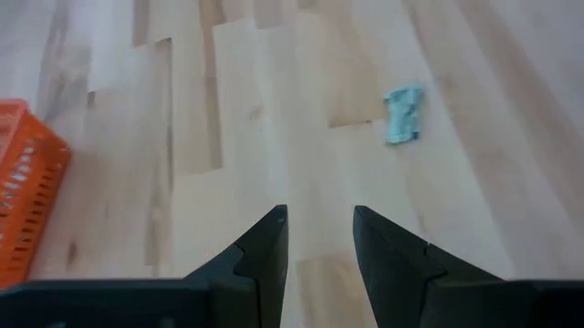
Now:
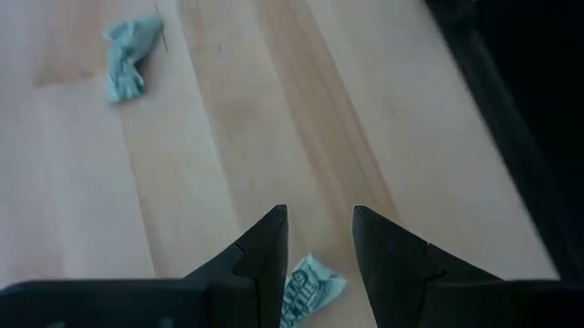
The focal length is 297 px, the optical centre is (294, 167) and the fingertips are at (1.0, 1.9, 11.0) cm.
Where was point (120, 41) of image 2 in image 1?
[404, 101]
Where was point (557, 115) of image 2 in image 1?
out of view
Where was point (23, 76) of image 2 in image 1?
[320, 118]
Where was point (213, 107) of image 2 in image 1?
[471, 152]
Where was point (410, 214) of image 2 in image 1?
out of view
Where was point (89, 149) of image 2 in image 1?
[374, 176]
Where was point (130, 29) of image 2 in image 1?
[411, 93]
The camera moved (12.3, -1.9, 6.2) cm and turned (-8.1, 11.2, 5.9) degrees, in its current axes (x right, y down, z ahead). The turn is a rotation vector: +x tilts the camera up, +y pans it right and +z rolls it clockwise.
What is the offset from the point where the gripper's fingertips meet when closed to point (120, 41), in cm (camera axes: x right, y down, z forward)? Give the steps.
In image 1: (404, 101)
Lens distortion: small
Corrected for the turn = (404, 101) rotated by (8.1, -11.2, -5.9) degrees = (336, 52)
Parallax in x = 336 - 120 = 216 px
Pixels from centre = 336 - 294 = 42 px
Depth = (focal length * move right - pixels from centre * move ahead) / parallax = (297 * 12.3 - 42 * 6.2) / 216 = (3653.1 - 260.4) / 216 = 3392.7 / 216 = 15.7 cm
Right of the camera = (x - centre x) * depth / focal length = (120 - 294) * 15.7 / 297 = -9.2 cm
Down from the camera = (y - centre y) * depth / focal length = (41 - 167) * 15.7 / 297 = -6.7 cm
From the fingertips = (right, down, depth) - fingertips = (-9.2, -6.7, 15.7) - (1.0, 1.9, 11.0) = (-10.2, -8.6, 4.7) cm
Between the fingers? no
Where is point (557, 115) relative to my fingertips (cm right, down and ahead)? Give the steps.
In image 1: out of view, so can't triangulate
Estimated depth ~ 15.5 cm
Right of the camera ~ 13.9 cm
Down from the camera ~ -2.8 cm
From the fingertips = (right, down, depth) - fingertips = (13.9, -2.8, 15.5) - (1.0, 1.9, 11.0) = (12.9, -4.7, 4.5) cm
Between the fingers? no
